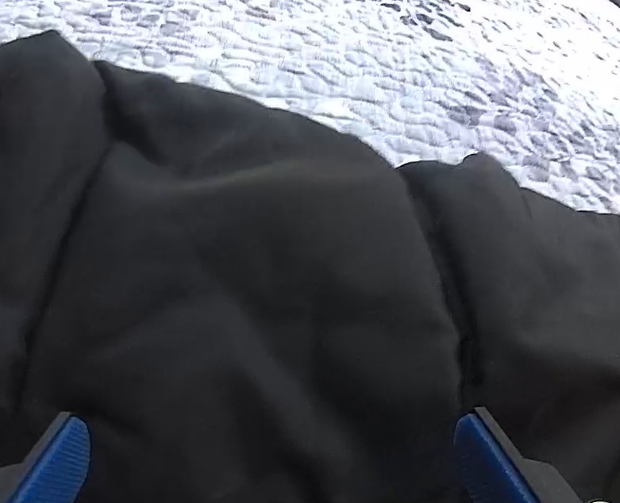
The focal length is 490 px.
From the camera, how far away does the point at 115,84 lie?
8.25 inches

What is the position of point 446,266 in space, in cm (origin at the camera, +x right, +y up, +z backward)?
(5.7, -0.6, -19.6)

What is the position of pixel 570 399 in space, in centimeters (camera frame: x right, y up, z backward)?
(10.8, -5.9, -17.1)

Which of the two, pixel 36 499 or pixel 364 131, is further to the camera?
pixel 364 131

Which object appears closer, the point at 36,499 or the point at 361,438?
the point at 36,499

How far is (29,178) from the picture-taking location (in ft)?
0.57

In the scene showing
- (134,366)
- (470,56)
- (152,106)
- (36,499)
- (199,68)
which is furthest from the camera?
(470,56)

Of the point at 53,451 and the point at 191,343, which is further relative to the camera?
the point at 191,343

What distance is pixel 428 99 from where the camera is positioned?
0.34 metres

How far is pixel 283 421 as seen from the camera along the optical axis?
15.0 cm

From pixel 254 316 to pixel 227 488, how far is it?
5.8 centimetres

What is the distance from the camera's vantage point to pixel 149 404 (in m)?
0.14

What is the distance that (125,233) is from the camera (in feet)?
0.55

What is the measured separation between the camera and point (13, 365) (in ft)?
0.47

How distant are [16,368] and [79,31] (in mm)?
275

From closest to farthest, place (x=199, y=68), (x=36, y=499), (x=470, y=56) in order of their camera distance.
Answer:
1. (x=36, y=499)
2. (x=199, y=68)
3. (x=470, y=56)

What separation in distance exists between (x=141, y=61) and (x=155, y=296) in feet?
0.68

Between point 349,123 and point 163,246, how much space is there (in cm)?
17.5

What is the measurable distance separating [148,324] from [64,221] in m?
0.06

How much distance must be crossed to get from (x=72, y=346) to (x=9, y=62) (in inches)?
5.76

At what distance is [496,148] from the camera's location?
325mm

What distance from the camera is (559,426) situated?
0.557 feet

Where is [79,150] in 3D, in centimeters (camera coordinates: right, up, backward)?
(-9.9, 4.5, -18.9)
